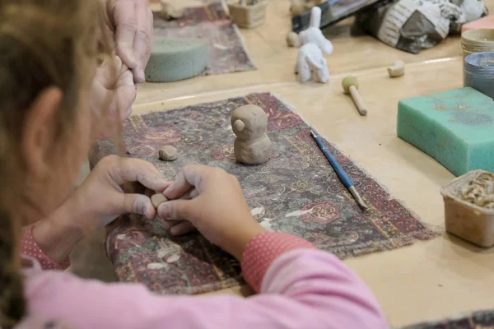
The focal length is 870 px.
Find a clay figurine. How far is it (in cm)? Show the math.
Position in the image: (250, 135)
Endpoints: (246, 105), (255, 164)
Apparent size = √((255 - 246)² + (164 - 105)²) = 60 px
True size ≈ 8.1 cm
Distance = focal length × true size / apparent size = 870 × 8.1 / 60 = 117.5 cm
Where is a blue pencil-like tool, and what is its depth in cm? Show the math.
Position in the image: (339, 171)
Endpoints: (310, 130), (365, 208)
Apparent size = √((365 - 310)² + (208 - 130)²) = 95 px
True size ≈ 12.6 cm
Distance = focal length × true size / apparent size = 870 × 12.6 / 95 = 115.4 cm
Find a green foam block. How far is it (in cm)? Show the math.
Position in the image: (176, 59)
Endpoints: (146, 68), (207, 49)
Apparent size = √((207 - 146)² + (68 - 49)²) = 64 px
True size ≈ 11.7 cm
Distance = focal length × true size / apparent size = 870 × 11.7 / 64 = 159.0 cm
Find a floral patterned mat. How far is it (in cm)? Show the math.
Position in the image: (267, 194)
Endpoints: (114, 226), (435, 234)
Apparent size = √((435 - 114)² + (234 - 226)²) = 321 px
True size ≈ 40.5 cm
Distance = focal length × true size / apparent size = 870 × 40.5 / 321 = 109.8 cm
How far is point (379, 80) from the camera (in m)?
1.506
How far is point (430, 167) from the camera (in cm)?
119.4
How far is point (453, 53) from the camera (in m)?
1.635
